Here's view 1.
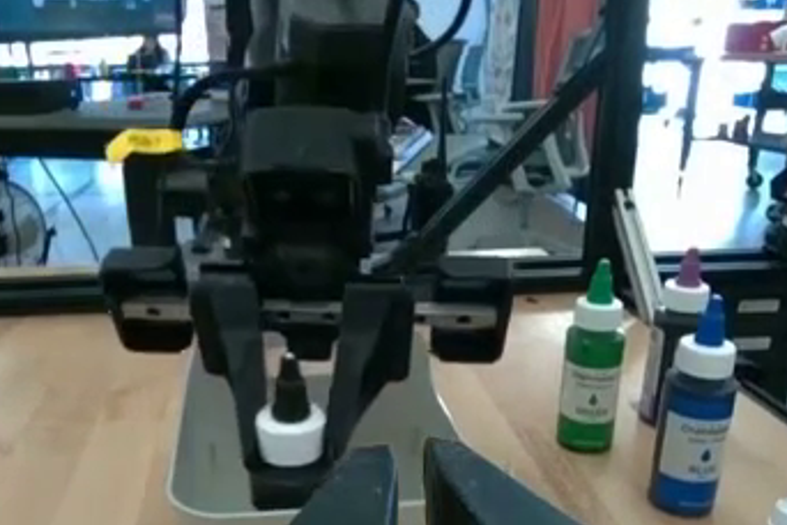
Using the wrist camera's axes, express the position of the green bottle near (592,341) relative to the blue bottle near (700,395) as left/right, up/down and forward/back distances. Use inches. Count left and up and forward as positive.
(+1.3, +1.0, +2.6)
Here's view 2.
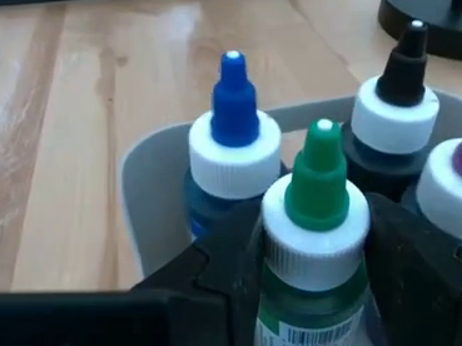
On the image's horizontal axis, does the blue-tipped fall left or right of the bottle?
left
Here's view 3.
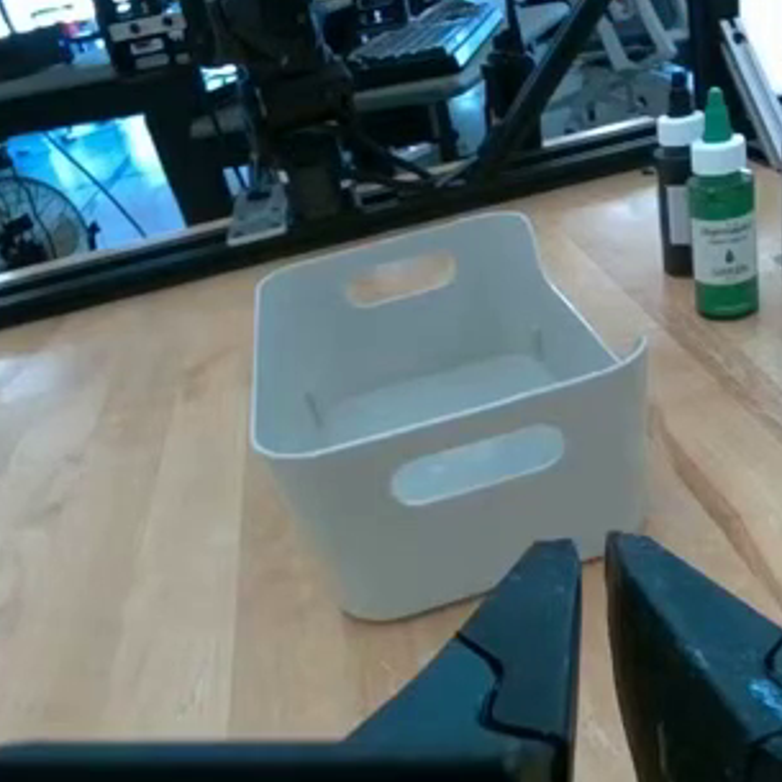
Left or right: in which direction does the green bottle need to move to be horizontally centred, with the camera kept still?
left
